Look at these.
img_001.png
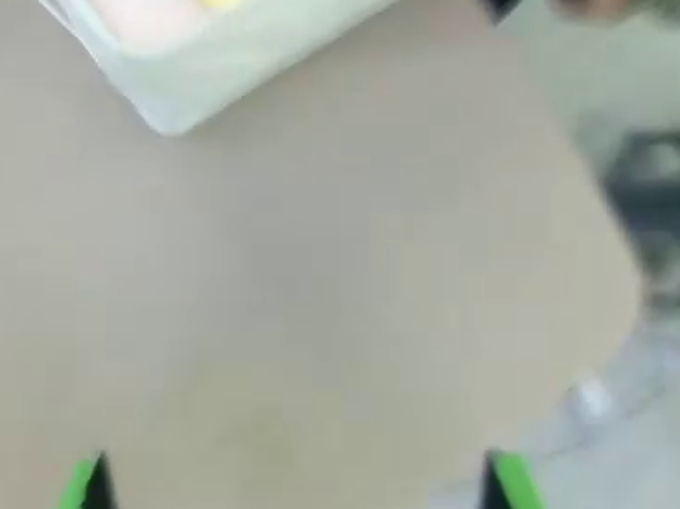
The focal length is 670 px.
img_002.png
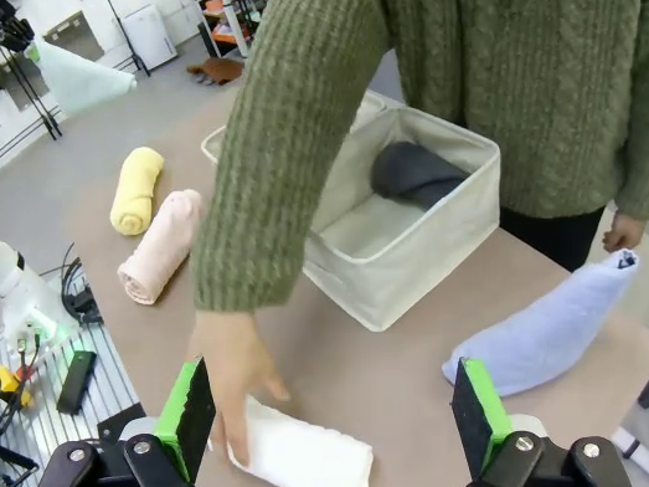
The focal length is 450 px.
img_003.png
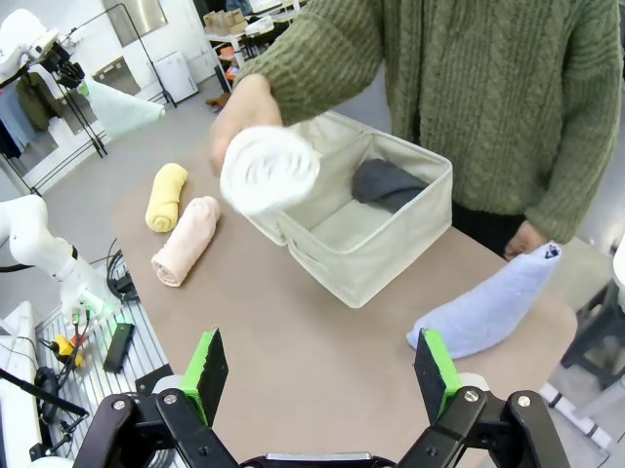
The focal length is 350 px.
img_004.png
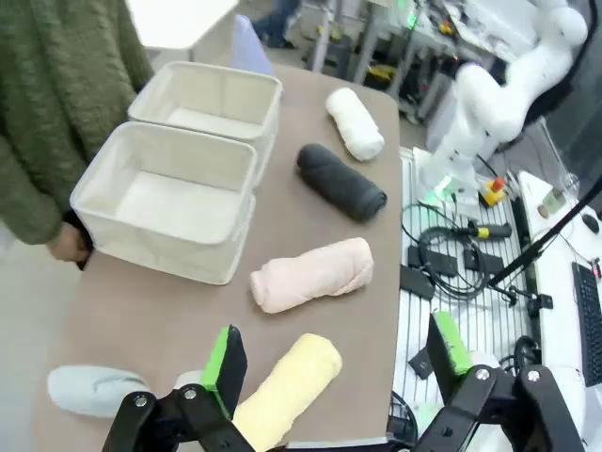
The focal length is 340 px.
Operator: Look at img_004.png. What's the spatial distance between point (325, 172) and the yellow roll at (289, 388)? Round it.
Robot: Roughly 0.4 m.
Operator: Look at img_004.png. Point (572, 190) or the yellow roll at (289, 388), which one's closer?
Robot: The yellow roll at (289, 388).
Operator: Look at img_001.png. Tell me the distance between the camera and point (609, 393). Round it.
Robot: Roughly 1.5 m.
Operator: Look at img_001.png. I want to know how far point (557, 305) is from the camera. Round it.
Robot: Roughly 0.5 m.
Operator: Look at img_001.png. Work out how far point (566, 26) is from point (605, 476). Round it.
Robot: Roughly 1.1 m.
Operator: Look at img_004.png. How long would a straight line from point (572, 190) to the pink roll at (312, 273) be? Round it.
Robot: Roughly 1.1 m.
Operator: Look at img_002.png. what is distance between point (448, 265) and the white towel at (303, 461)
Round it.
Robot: Roughly 0.3 m.
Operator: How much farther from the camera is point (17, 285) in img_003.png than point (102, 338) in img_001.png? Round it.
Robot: 2.1 m.
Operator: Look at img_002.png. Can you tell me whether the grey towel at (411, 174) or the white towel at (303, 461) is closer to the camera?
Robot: The white towel.
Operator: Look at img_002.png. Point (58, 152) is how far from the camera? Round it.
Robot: Roughly 3.4 m.
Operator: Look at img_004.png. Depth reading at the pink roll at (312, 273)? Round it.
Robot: Roughly 0.6 m.
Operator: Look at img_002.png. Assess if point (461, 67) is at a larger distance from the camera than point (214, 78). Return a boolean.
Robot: False
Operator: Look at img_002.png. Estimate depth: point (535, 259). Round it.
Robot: Roughly 0.6 m.
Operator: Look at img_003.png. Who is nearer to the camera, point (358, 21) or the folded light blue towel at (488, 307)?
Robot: The folded light blue towel at (488, 307).
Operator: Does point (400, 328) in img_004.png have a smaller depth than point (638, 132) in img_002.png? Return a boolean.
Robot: False
